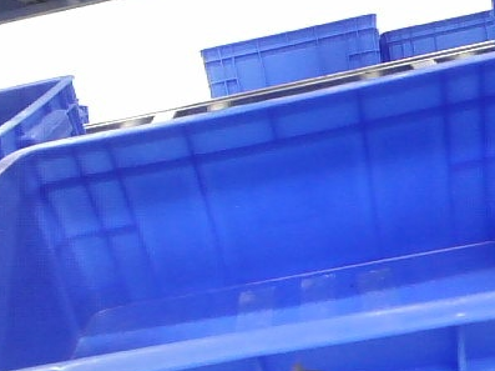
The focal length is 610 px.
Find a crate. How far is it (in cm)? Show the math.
Pixel: (323, 49)
Edge pixels: (207, 74), (377, 38)
Size in pixels = sqrt((377 - 207)**2 + (74 - 38)**2) = 174 px
Real size ~ 38.1 cm
Distance = focal length * real size / size in pixels = 610 * 38.1 / 174 = 133.6 cm
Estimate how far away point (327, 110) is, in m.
0.466
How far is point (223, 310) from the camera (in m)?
0.508
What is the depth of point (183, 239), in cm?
51.5
